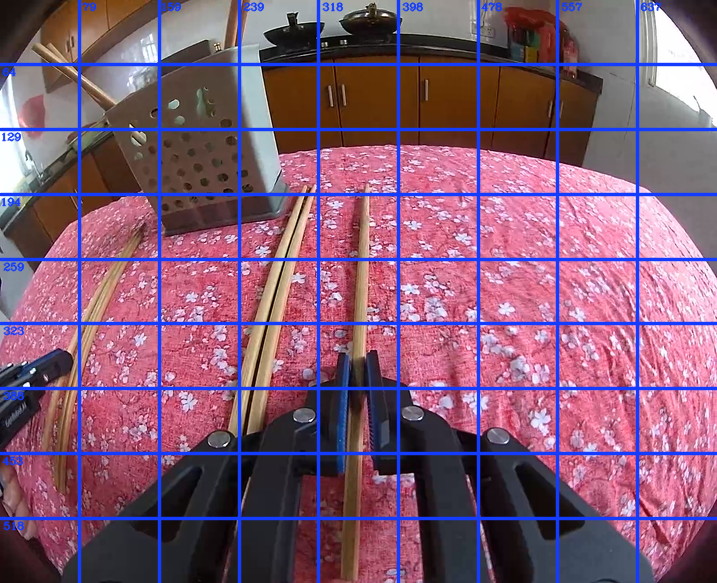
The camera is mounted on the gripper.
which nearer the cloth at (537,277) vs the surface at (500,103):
The cloth at (537,277).
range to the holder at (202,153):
16.5cm.
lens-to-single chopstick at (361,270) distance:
16.8cm.
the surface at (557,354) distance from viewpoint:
12.1cm.
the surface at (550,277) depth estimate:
15.7cm.
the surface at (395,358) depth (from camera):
13.1cm.
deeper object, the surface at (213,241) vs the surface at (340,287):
The surface at (213,241).
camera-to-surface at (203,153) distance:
16.5cm.
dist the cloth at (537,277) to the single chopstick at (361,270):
12.0cm.
